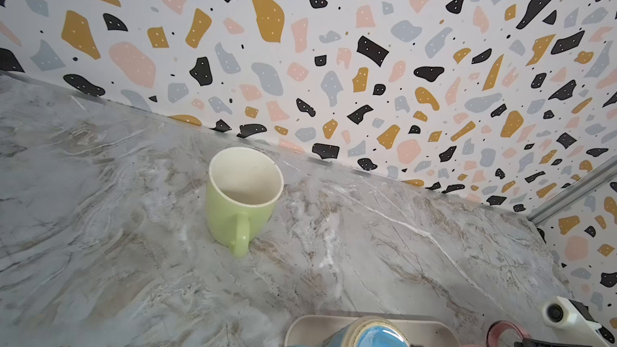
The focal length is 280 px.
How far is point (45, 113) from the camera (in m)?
0.367
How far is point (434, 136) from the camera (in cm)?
56.9
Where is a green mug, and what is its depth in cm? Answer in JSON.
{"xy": [232, 208], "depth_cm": 28.9}
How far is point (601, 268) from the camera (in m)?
0.672
